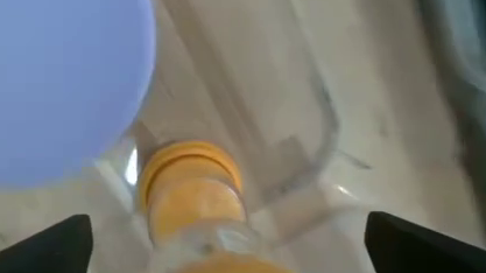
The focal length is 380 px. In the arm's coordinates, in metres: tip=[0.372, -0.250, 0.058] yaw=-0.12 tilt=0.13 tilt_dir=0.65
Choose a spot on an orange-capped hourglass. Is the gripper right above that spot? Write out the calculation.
Orange-capped hourglass: pixel (199, 245)
Where the gripper would land: (237, 226)
Offset right in the image: about -0.013 m
Offset up in the image: about 0.008 m, after correcting for the viewing angle (in raw pixels, the point is below the landing spot)
Image right, in the arm's axes = (cos(yaw), sin(yaw)) = (cos(-0.12), sin(-0.12)) = (0.993, -0.120)
Image up, in the arm's axes = (-sin(yaw), cos(yaw)) = (0.120, 0.993)
Move = offset right * image right + offset up * image up = -0.013 * (0.993, -0.120) + 0.008 * (0.120, 0.993) = (-0.012, 0.010) m
New position = tip + move = (0.372, -0.250) + (-0.012, 0.010) = (0.360, -0.240) m
Length of the move = sqrt((-0.012)^2 + 0.010^2) = 0.016 m
Lined up (within 0.02 m)? 0.016 < 0.02, so yes
